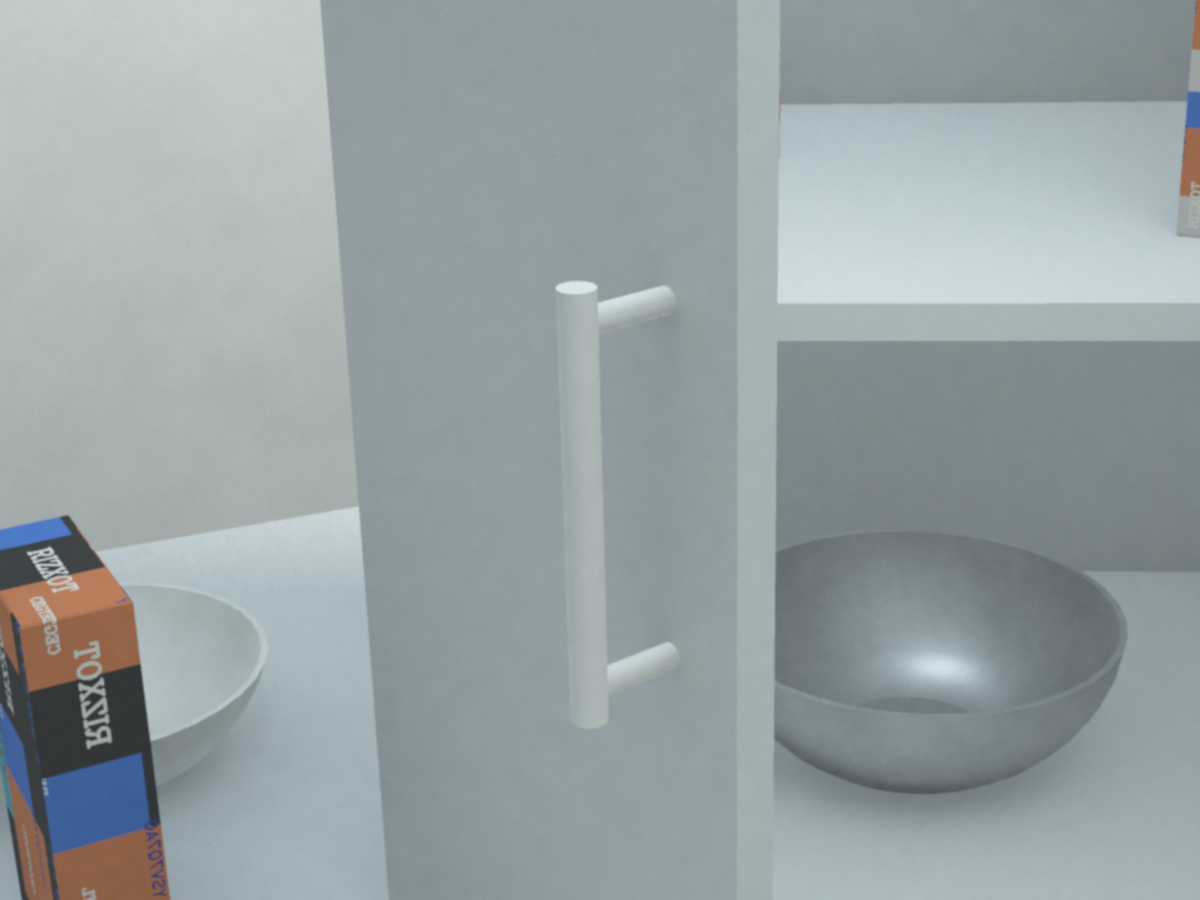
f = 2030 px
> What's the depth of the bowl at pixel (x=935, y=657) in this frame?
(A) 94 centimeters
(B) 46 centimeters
(A)
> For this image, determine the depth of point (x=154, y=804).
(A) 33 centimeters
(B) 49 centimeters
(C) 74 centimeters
(C)
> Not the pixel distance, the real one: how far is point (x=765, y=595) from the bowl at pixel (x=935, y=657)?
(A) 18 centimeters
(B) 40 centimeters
(B)
